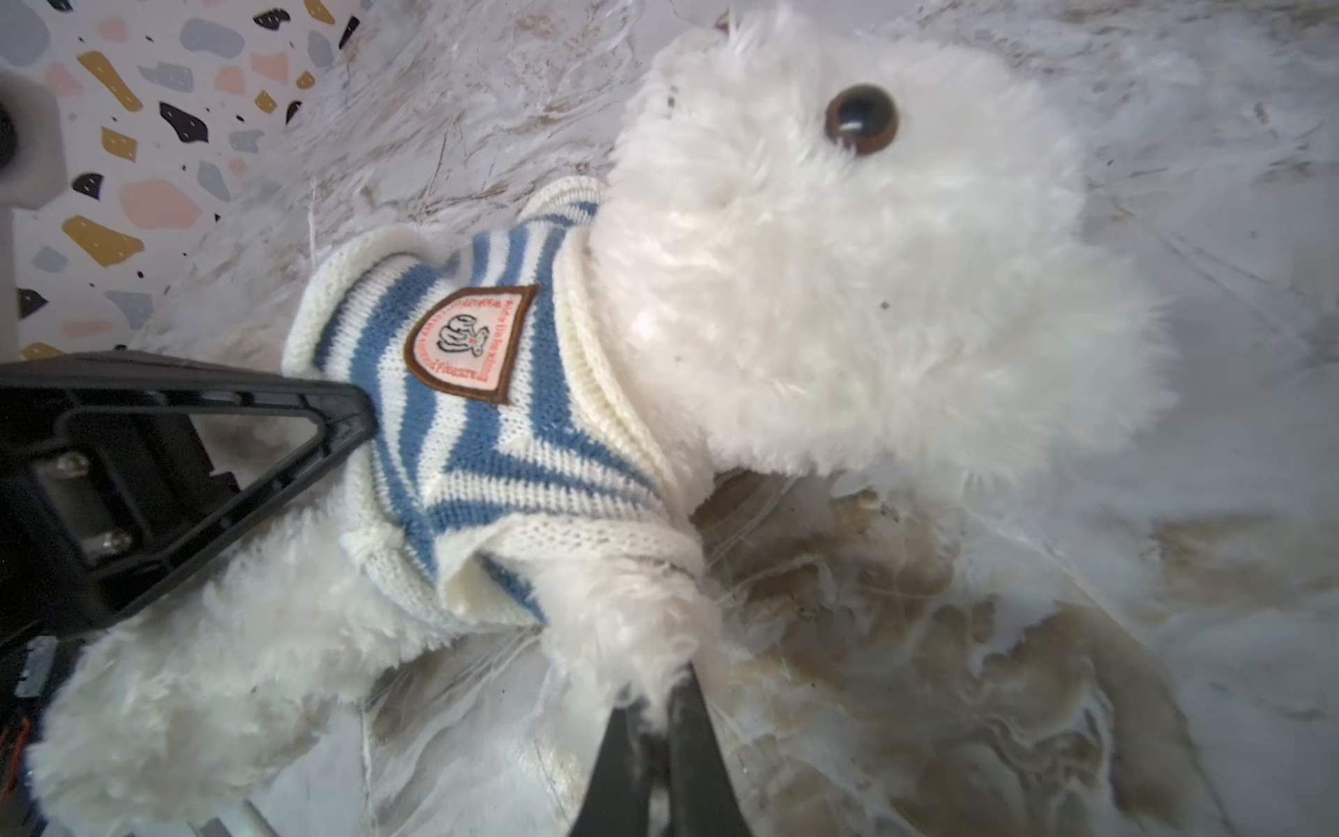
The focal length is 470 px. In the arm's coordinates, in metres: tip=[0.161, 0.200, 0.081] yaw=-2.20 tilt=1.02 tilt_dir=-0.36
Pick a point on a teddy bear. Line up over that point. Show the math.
Teddy bear: at (820, 291)
Where the gripper would land: (742, 681)
Error right in the image ≈ 0.044 m
Error up in the image ≈ 0.068 m
Image right, in the arm's axes = (cos(yaw), sin(yaw)) = (cos(-2.20), sin(-2.20)) = (-0.589, -0.808)
Image up, in the arm's axes = (-sin(yaw), cos(yaw)) = (0.808, -0.589)
Move = error right × image right + error up × image up = 0.044 × (-0.589, -0.808) + 0.068 × (0.808, -0.589) = (0.029, -0.076) m
New position = tip + move = (0.161, 0.200) + (0.029, -0.076) = (0.190, 0.124) m
Length of the move = √(0.029² + (-0.076)²) = 0.081 m
Lined up to begin with (within 0.02 m)? 0.081 ≥ 0.02, so no
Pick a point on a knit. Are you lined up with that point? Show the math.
Knit: at (485, 489)
Where the gripper would land: (742, 681)
Error right in the image ≈ -0.034 m
Error up in the image ≈ 0.037 m
Image right, in the arm's axes = (cos(yaw), sin(yaw)) = (cos(-2.20), sin(-2.20)) = (-0.589, -0.808)
Image up, in the arm's axes = (-sin(yaw), cos(yaw)) = (0.808, -0.589)
Move = error right × image right + error up × image up = -0.034 × (-0.589, -0.808) + 0.037 × (0.808, -0.589) = (0.050, 0.006) m
New position = tip + move = (0.161, 0.200) + (0.050, 0.006) = (0.211, 0.206) m
Length of the move = √(0.050² + 0.006²) = 0.050 m
Lined up (within 0.02 m)? 0.050 ≥ 0.02, so no
